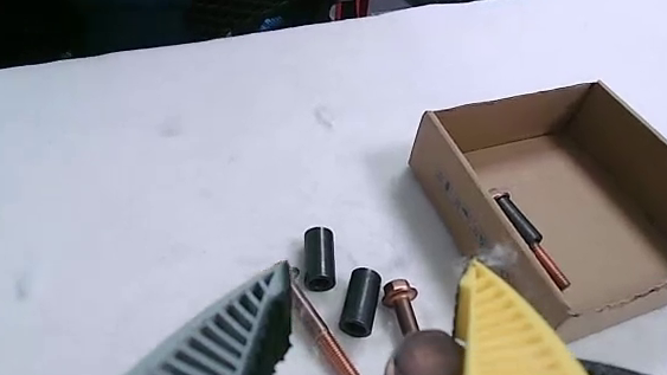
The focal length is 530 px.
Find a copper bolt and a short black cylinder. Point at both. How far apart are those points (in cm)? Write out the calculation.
Copper bolt: pixel (399, 296), depth ≈ 30.7 cm
Short black cylinder: pixel (359, 308), depth ≈ 29.7 cm
Gap in the image plane ≈ 2.4 cm
Depth gap = 30.7 - 29.7 = 1.0 cm
Distance = sqrt(gap in the image plane^2 + depth gap^2) = sqrt(2.4^2 + 1.0^2) = 2.6 cm
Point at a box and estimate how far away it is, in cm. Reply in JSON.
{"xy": [615, 201], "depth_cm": 41.0}
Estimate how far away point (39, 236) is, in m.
0.340
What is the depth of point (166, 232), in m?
0.345
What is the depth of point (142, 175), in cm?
37.9
